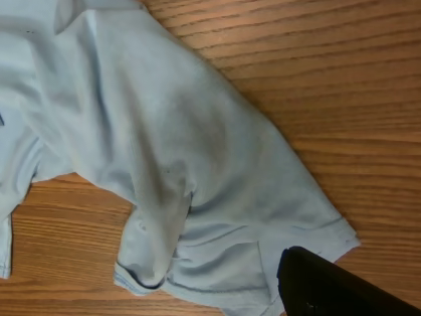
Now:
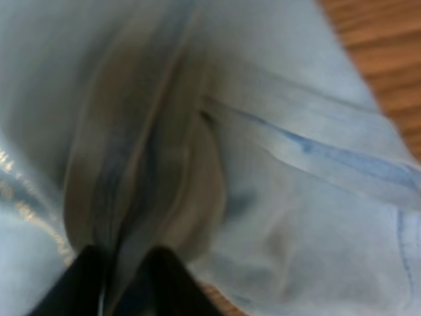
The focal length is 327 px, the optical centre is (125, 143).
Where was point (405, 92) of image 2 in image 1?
[361, 166]
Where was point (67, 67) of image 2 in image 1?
[201, 117]
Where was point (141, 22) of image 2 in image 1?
[239, 106]
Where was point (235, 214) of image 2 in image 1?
[262, 203]
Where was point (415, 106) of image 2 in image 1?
[366, 174]
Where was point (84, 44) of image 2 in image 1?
[211, 109]
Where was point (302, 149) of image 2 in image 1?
[303, 181]
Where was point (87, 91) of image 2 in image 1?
[207, 129]
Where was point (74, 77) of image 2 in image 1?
[202, 122]
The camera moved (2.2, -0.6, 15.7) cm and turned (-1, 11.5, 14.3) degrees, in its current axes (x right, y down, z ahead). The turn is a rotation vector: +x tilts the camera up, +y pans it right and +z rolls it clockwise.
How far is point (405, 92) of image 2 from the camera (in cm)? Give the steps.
Same point in image 1: (361, 166)
Lens distortion: small
Without the rotation = (361, 166) rotated by (1, -11.5, -14.3) degrees = (271, 113)
Parallax in x = 271 - 405 = -134 px
Pixels from centre = 271 - 125 = 146 px
Depth = (focal length × move right - pixels from centre × move ahead) / parallax = (327 × 2.2 - 146 × 15.7) / (-134) = (719.4 - 2292.2) / (-134) = -1572.8 / (-134) = 11.7 cm
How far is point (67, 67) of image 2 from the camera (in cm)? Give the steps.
Same point in image 1: (201, 117)
Lens distortion: small
Without the rotation = (201, 117) rotated by (1, -11.5, -14.3) degrees = (126, 102)
Parallax in x = 126 - 67 = 59 px
Pixels from centre = 126 - 125 = 1 px
Depth = (focal length × move right - pixels from centre × move ahead) / parallax = (327 × 2.2 - 1 × 15.7) / 59 = (719.4 - 15.7) / 59 = 703.7 / 59 = 11.9 cm
